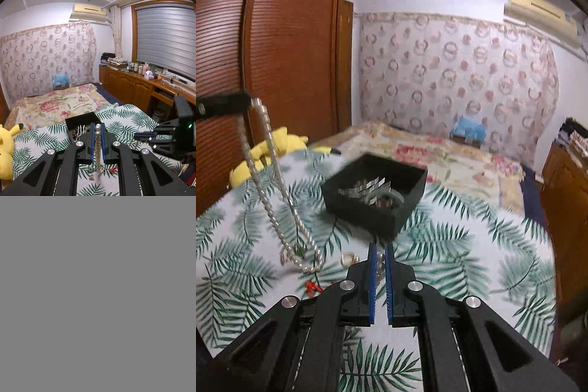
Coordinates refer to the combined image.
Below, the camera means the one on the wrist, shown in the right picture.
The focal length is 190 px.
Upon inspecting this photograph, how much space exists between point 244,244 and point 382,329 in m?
0.251

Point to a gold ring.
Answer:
[350,259]

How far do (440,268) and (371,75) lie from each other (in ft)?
7.699

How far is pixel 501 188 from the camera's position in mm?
931

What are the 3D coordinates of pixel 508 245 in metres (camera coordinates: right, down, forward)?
(0.194, 0.079, 0.257)

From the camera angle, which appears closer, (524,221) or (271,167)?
(524,221)

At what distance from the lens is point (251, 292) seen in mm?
170

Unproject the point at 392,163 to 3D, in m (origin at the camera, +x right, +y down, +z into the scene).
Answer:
(0.002, -0.059, 0.338)

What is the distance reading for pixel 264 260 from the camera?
21.4 centimetres

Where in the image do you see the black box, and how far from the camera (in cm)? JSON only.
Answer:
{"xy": [376, 208], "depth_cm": 23.5}

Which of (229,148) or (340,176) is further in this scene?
(229,148)

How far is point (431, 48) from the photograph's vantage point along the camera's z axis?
4.927 ft

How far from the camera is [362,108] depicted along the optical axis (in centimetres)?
225.5

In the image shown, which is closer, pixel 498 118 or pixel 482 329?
pixel 482 329

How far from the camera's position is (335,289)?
0.235 ft

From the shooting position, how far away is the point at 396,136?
55.16 inches

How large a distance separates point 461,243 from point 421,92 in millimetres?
2023

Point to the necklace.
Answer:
(262, 195)

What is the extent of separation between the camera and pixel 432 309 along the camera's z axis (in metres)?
0.062

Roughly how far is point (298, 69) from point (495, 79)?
179.9 centimetres
